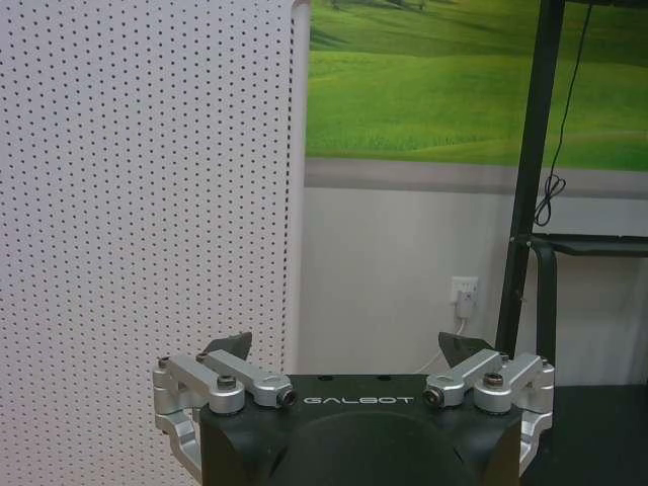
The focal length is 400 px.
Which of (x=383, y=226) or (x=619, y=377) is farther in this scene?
(x=619, y=377)

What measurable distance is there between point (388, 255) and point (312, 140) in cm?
39.9

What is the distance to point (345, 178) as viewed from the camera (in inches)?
44.63

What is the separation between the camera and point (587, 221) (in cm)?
120.5

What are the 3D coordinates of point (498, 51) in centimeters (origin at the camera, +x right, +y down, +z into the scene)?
(47.7, -54.7, 109.5)

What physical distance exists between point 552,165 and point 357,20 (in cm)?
66.2

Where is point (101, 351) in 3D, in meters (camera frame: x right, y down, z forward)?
(-0.363, 0.167, 0.641)

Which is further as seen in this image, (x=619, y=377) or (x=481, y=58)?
(x=619, y=377)

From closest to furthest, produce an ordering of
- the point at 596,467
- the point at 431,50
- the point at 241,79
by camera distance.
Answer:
the point at 241,79
the point at 596,467
the point at 431,50

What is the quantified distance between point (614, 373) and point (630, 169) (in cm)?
66.5

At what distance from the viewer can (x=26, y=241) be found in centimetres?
59.9

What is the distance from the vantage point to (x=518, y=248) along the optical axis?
3.482 ft

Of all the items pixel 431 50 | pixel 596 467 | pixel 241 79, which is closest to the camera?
pixel 241 79

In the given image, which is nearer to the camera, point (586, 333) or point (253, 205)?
point (253, 205)

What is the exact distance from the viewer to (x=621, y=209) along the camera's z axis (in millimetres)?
1204

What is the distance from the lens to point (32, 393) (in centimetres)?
64.6

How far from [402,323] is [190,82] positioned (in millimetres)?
914

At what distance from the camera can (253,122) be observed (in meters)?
0.592

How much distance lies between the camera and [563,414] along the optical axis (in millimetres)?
1116

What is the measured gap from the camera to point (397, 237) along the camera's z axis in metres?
1.176

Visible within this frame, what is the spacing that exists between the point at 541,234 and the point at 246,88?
951 millimetres

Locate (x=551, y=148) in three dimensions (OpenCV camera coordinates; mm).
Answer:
(656, -293, 1154)

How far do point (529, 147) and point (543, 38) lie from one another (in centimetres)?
26.0
